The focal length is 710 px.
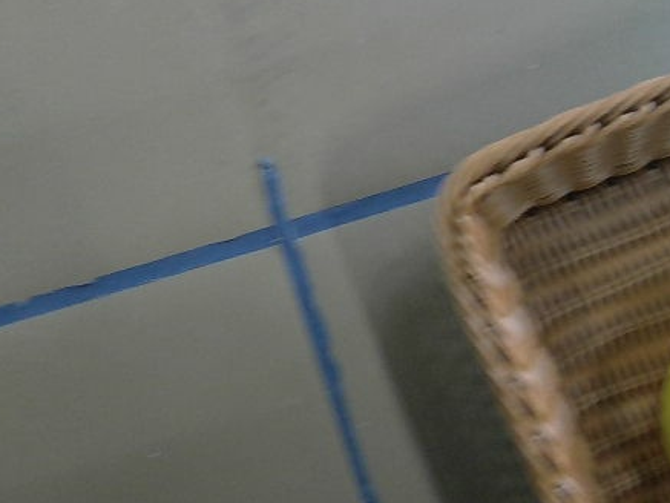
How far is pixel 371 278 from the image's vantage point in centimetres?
34.9

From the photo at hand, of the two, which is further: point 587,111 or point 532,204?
point 532,204

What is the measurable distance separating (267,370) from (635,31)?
24.8 centimetres

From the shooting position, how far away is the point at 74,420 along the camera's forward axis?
35.0 centimetres

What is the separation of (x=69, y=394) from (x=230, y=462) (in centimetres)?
8.5

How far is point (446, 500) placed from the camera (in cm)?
34.8

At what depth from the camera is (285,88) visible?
1.147ft

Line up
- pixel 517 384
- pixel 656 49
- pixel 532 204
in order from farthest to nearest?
pixel 656 49 → pixel 532 204 → pixel 517 384

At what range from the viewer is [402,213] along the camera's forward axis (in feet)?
1.149

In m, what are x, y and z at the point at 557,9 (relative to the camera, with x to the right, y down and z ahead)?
(0.111, -0.121, 0.353)

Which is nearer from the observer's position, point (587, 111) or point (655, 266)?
point (587, 111)

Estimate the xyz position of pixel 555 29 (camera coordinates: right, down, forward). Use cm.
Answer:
(11.0, -11.0, 35.3)

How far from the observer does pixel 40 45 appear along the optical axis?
1.136 ft

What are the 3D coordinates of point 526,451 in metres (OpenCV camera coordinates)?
(0.076, 0.079, 0.288)

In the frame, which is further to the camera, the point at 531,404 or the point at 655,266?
the point at 655,266

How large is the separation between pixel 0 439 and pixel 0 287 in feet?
0.243

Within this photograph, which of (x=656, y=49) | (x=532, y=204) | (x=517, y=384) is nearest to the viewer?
(x=517, y=384)

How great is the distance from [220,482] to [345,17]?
23.6 centimetres

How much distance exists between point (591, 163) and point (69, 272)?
0.249 metres

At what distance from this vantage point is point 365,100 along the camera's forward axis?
350 millimetres

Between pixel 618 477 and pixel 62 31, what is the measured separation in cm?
34.6

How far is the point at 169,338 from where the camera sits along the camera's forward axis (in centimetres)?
35.0

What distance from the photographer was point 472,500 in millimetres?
349
